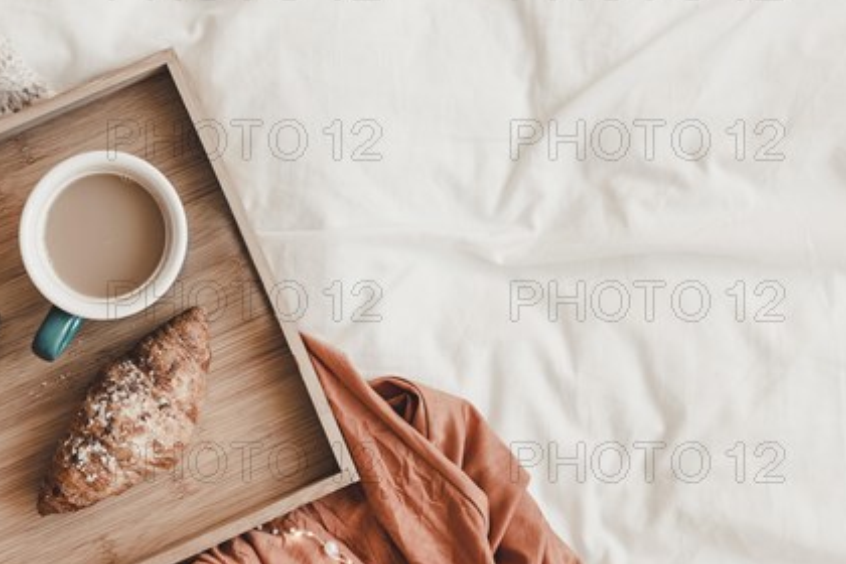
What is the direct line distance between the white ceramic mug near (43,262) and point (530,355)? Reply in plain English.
I get 0.311 metres.
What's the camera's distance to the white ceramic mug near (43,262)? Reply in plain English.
I'd say 0.925 metres.
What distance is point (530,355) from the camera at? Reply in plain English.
About 1.037 metres.
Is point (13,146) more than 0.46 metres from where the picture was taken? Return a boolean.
True
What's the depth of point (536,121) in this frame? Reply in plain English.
That's 1.049 metres.
